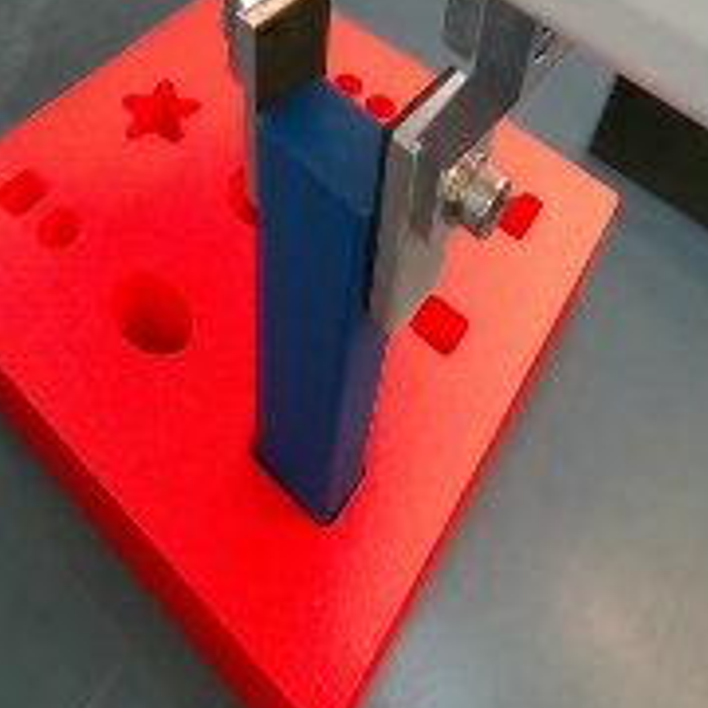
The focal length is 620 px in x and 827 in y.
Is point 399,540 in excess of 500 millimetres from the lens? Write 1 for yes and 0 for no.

0

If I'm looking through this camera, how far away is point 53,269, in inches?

9.1

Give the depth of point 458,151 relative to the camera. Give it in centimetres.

11.2

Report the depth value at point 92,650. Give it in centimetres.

21.5

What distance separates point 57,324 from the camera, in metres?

0.219

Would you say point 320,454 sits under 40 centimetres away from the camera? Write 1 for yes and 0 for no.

1

